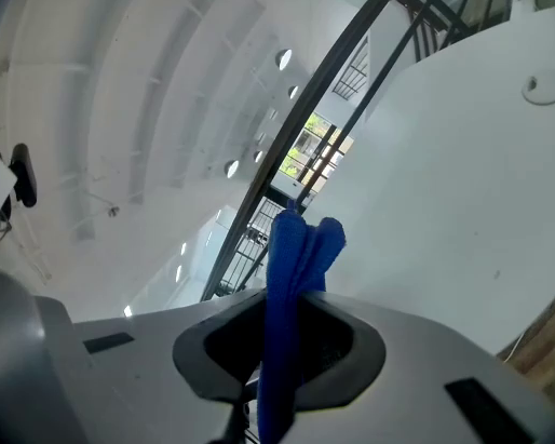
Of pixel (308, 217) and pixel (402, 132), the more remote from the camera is pixel (308, 217).
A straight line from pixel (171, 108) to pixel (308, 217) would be 4191 millimetres long.
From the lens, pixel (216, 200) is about 5877 millimetres away.
